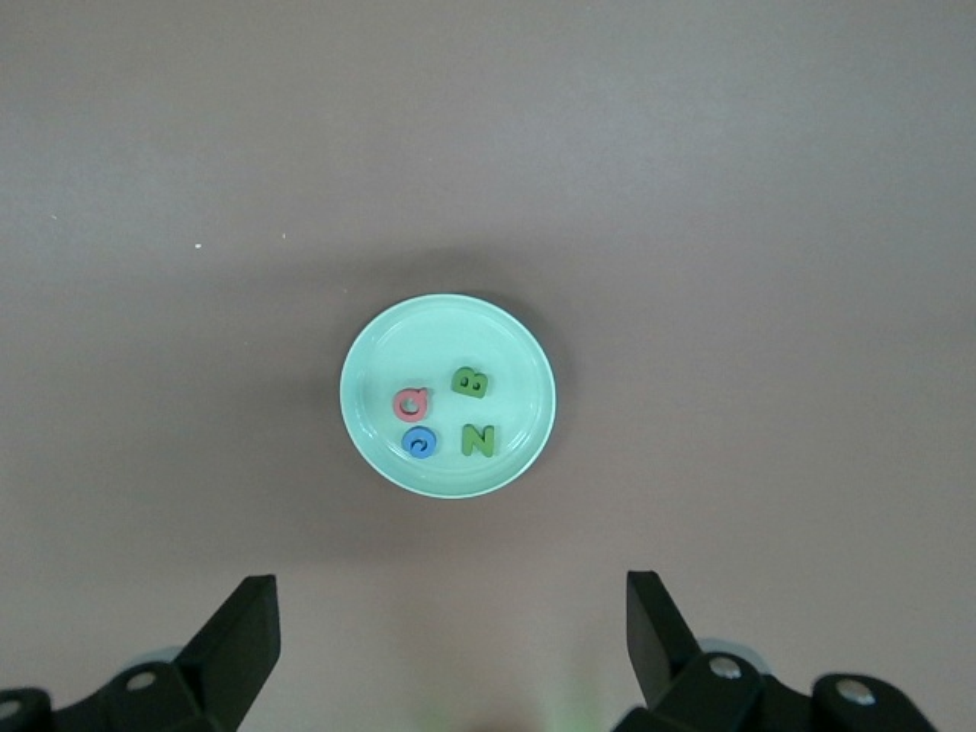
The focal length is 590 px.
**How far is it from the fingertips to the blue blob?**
0.412 m

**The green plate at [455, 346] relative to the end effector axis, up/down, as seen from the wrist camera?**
0.035 m up

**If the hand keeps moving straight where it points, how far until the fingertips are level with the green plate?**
0.391 m

